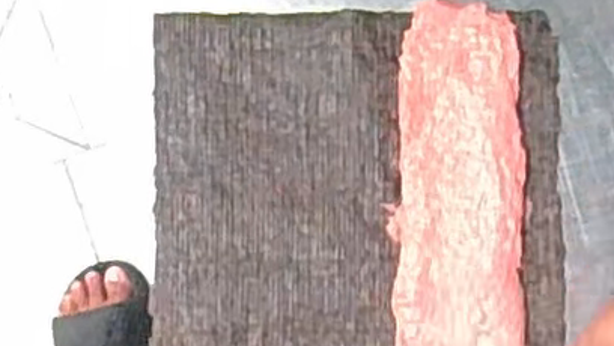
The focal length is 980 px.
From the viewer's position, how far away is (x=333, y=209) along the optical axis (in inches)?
17.97

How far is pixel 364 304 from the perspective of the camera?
0.452m

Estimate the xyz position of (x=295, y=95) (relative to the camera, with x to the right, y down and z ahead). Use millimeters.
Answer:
(-5, -36, 459)

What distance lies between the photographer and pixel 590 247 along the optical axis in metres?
0.457

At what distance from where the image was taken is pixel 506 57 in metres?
0.450

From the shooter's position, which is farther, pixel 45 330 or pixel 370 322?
pixel 45 330

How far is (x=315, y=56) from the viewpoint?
1.501 feet

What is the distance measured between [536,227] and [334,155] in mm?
95

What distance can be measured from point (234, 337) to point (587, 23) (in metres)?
0.214

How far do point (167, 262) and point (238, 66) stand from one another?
0.097 m

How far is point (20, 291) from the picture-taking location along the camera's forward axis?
4.274ft

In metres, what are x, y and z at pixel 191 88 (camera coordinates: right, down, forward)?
(-0.054, -0.040, 0.457)

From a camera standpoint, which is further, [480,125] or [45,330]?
[45,330]

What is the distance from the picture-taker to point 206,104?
18.03 inches

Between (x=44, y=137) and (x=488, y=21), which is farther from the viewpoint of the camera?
(x=44, y=137)

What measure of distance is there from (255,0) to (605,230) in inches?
7.47

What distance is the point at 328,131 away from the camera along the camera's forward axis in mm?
458

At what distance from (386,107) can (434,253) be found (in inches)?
2.74

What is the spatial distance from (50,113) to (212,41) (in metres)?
0.895

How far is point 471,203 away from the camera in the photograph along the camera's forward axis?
1.462 ft

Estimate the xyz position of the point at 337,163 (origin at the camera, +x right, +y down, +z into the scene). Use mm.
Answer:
(14, -4, 458)
